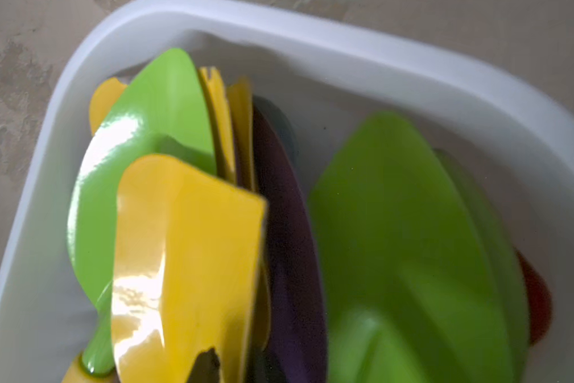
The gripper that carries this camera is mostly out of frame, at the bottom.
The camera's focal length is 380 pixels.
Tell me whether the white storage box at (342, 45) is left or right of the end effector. right
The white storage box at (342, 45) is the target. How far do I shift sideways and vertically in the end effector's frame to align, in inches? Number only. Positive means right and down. (0.9, -2.8)
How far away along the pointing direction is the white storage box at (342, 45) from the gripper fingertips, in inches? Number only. 1.0
